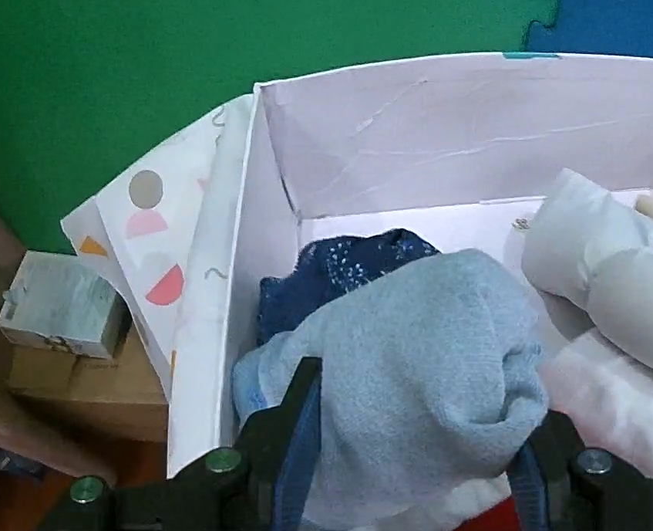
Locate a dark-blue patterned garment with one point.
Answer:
(354, 262)

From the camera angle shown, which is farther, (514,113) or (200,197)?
(200,197)

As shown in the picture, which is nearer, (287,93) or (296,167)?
(287,93)

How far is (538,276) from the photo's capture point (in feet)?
0.806

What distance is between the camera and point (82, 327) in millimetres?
533

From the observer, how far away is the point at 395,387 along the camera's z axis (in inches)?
3.88

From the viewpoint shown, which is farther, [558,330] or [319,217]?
[319,217]

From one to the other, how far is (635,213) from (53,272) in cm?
65.4

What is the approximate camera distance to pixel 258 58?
38.9cm

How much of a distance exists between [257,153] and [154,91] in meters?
0.266

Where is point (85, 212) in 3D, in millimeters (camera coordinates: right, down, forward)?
(-223, -44, 392)

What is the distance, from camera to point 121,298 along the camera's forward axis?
0.576 m

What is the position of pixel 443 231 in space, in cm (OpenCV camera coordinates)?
(7.3, -2.1, 29.0)

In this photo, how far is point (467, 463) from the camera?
0.093 meters

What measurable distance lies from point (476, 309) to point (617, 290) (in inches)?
4.61

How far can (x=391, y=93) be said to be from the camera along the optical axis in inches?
9.05

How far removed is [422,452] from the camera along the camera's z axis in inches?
3.78

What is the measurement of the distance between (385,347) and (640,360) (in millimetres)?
137
